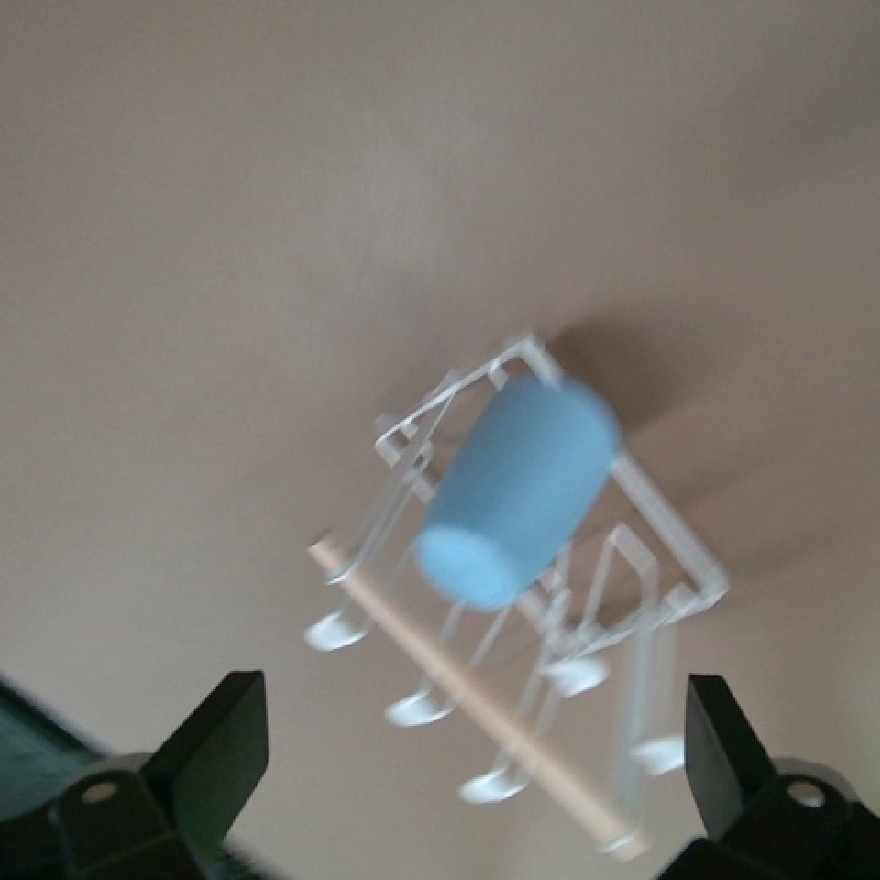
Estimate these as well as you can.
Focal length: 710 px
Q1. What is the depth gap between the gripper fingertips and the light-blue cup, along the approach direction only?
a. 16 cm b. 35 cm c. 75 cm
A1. a

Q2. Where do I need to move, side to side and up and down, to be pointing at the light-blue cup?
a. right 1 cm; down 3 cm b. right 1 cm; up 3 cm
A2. b

